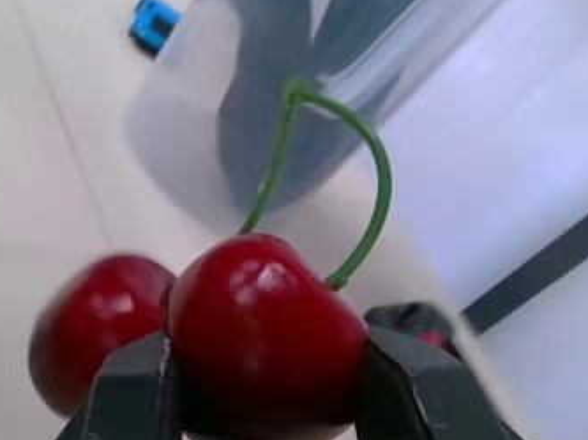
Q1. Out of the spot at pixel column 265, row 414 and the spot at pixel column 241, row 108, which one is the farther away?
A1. spot at pixel column 241, row 108

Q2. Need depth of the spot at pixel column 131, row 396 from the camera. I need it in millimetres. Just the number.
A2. 71

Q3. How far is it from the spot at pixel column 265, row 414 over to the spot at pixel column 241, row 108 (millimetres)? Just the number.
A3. 389

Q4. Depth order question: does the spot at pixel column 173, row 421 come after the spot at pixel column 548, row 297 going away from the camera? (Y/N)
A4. N

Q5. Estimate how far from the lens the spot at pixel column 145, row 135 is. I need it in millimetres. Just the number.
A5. 497

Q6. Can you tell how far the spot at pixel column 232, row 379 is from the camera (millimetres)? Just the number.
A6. 85

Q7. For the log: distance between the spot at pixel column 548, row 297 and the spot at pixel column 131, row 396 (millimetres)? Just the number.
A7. 780

